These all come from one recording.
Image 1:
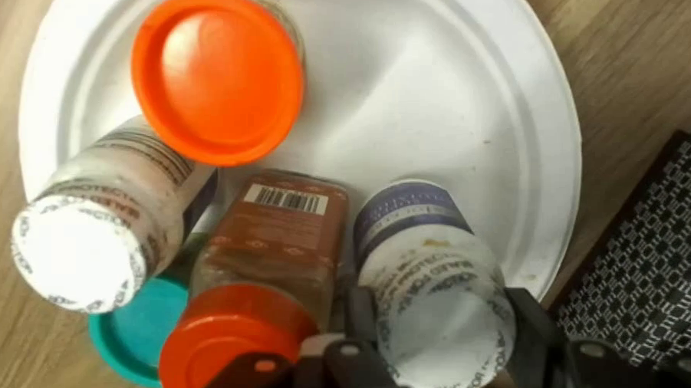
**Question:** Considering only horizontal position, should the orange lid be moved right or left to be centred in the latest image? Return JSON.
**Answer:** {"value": "right"}

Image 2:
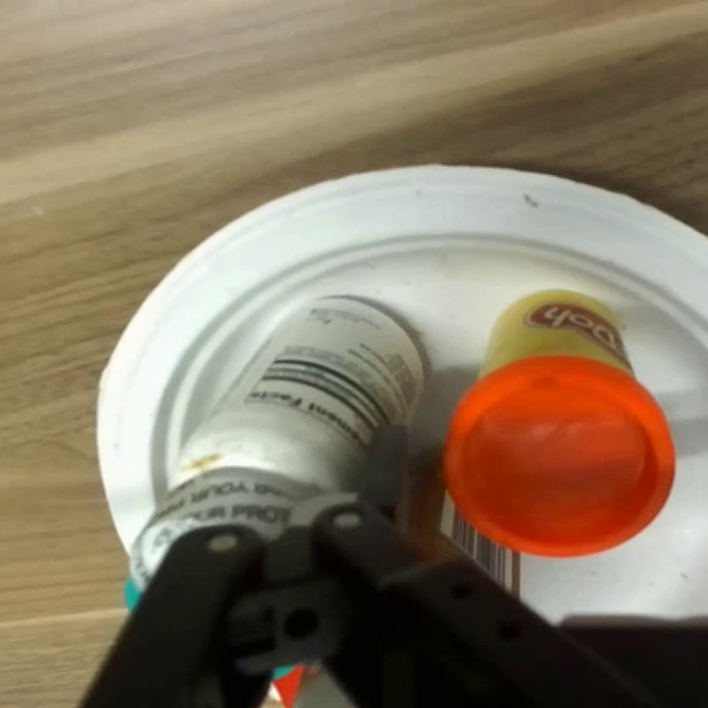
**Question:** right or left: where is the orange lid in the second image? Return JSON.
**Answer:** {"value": "right"}

